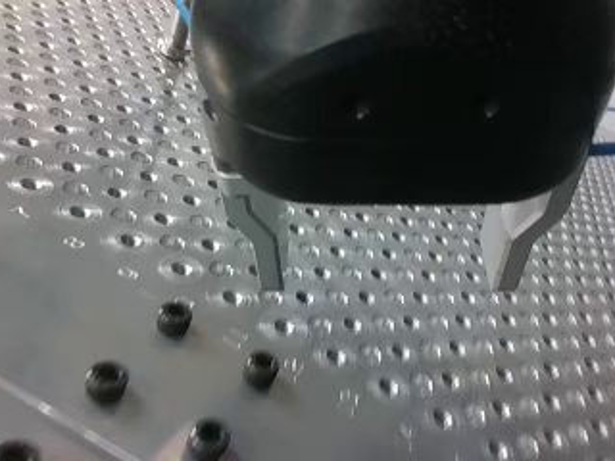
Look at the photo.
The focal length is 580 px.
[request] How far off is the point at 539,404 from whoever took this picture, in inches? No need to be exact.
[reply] 8 in
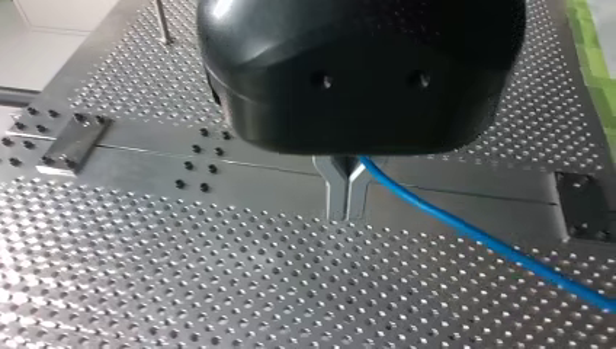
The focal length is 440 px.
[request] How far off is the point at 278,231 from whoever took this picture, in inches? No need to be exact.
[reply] 19 in
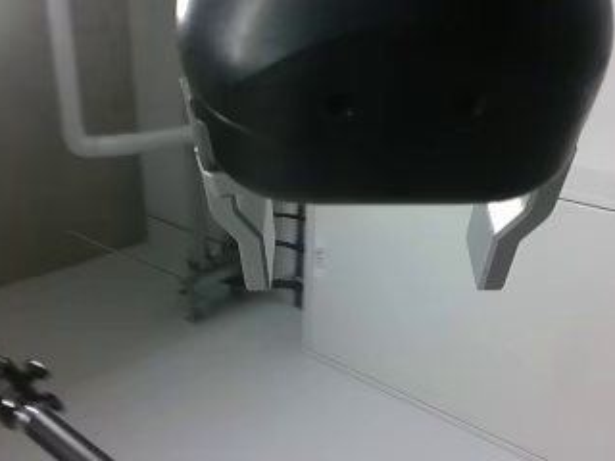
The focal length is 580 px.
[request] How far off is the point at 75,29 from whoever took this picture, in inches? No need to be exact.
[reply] 87 in
